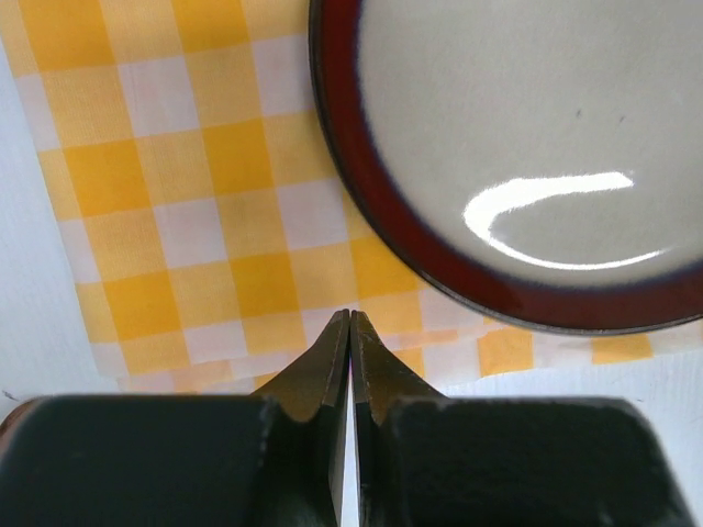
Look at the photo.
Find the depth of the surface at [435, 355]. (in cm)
17.9 centimetres

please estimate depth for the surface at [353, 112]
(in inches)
5.9 inches

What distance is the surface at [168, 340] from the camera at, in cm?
18.2 centimetres

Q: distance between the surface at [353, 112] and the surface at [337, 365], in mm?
94 millimetres

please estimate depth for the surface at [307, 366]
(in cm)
9.6 centimetres

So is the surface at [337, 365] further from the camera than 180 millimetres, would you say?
no

